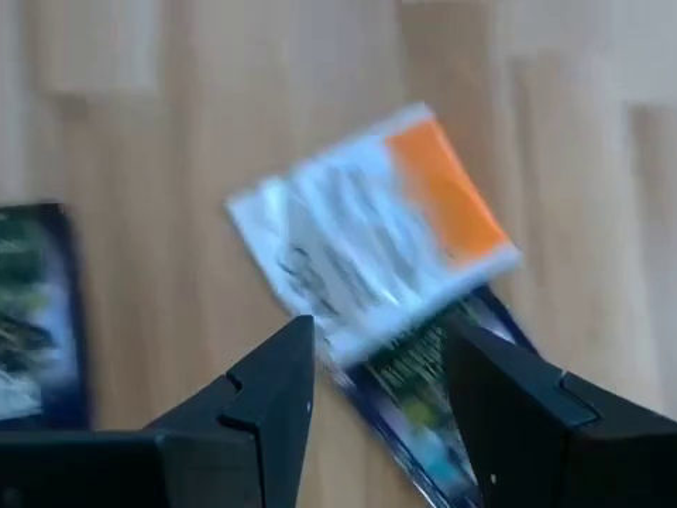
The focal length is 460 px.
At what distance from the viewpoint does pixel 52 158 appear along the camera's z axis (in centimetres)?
15.2

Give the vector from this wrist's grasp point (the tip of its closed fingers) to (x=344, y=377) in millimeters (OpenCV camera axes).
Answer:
(-9, 24, 51)

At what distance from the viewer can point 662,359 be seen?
17.7 cm

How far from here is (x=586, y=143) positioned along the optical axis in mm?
177

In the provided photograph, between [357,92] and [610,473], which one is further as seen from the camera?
[357,92]

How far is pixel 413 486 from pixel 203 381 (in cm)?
8.3

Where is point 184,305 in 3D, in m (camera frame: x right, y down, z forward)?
(-0.052, 0.017, 0.155)

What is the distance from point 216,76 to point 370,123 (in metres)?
0.06

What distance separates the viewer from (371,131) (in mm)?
167

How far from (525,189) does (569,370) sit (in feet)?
0.23

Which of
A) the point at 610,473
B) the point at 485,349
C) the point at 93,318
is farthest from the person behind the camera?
the point at 93,318

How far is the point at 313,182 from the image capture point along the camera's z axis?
0.16 meters

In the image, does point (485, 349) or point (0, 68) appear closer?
point (485, 349)

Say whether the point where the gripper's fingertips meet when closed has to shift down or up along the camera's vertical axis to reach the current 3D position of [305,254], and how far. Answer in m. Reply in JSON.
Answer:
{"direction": "up", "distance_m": 0.019}

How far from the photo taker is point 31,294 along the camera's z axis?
0.483ft

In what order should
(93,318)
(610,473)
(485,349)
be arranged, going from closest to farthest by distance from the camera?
(610,473)
(485,349)
(93,318)

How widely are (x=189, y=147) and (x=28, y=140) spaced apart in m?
0.05

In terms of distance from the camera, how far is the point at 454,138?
171 millimetres

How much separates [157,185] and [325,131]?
6.1 cm

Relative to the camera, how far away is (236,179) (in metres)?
0.16

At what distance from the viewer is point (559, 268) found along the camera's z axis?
0.17 meters

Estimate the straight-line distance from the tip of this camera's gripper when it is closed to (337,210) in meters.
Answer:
0.07

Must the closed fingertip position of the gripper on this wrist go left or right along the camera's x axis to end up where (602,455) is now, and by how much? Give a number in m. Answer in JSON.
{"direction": "right", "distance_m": 0.019}

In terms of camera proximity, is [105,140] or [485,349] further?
[105,140]

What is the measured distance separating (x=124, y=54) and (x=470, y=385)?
6.02 inches

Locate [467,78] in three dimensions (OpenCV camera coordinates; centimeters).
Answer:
(4.9, -6.7, 17.3)

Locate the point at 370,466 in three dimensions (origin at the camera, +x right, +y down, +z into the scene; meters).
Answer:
(0.011, 0.075, 0.160)
